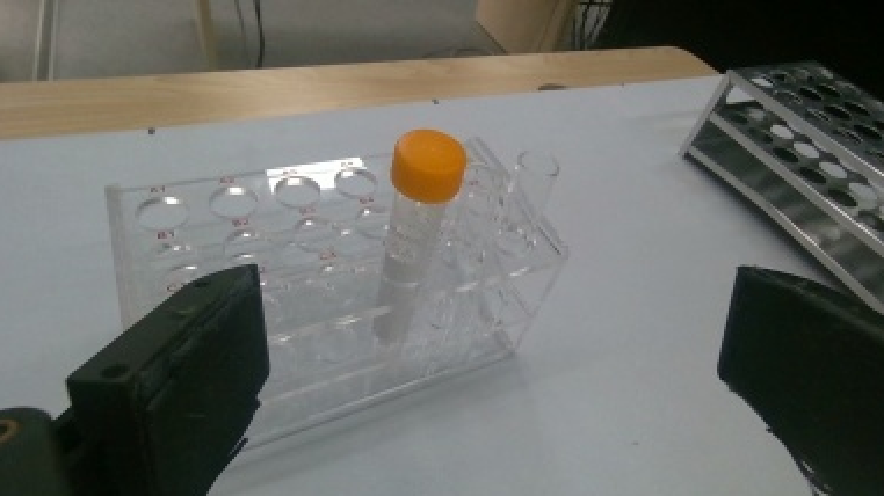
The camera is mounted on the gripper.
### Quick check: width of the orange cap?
2.0 cm.

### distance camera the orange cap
14.0 cm.

